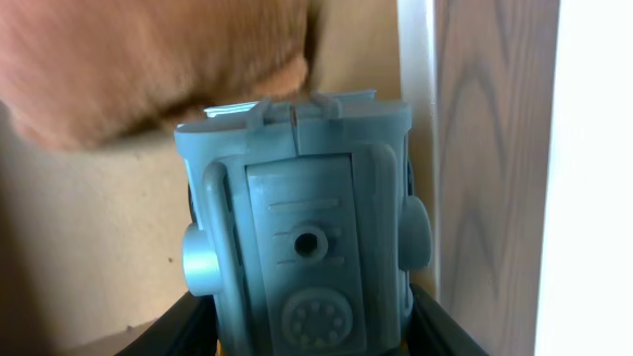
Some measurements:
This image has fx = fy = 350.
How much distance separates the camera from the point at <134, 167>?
0.162 m
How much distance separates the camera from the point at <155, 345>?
0.061 m
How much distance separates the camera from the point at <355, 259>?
0.065 m
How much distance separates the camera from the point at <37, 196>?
0.146 m
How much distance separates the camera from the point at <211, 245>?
0.066 m
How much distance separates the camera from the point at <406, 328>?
0.075 m
